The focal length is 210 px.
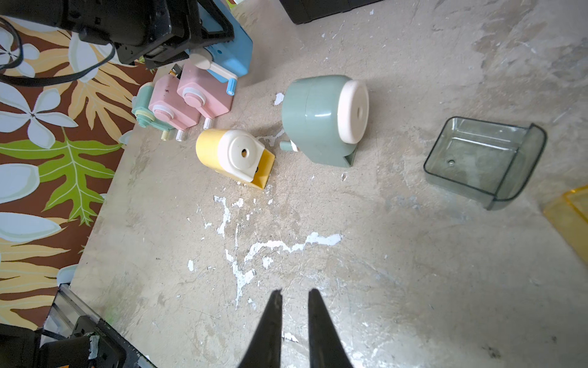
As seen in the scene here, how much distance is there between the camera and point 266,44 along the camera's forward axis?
395 mm

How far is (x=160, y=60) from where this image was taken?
223 mm

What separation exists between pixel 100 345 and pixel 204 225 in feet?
0.877

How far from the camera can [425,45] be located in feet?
0.746

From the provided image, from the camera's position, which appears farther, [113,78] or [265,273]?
[113,78]

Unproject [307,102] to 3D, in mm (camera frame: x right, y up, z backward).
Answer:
(13, 63, -174)

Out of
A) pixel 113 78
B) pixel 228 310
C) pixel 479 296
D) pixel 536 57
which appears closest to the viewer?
pixel 479 296

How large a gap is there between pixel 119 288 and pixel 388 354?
47.1 cm

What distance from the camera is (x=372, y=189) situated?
8.23 inches

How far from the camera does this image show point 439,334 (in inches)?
5.97

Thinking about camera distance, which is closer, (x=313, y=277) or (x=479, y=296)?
(x=479, y=296)

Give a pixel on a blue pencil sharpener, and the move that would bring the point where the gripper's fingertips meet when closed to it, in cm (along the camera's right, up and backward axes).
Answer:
[233, 54], offset (-7.7, 20.8, -17.4)

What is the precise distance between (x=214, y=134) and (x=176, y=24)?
95 mm

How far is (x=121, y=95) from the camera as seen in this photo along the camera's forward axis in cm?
65.5

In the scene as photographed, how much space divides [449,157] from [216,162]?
22.7 cm

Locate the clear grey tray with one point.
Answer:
(483, 162)

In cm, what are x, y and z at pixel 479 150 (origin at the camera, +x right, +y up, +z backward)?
(15.8, 2.6, -17.4)

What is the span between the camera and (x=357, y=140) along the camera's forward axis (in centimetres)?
18.3

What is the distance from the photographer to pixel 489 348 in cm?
13.7
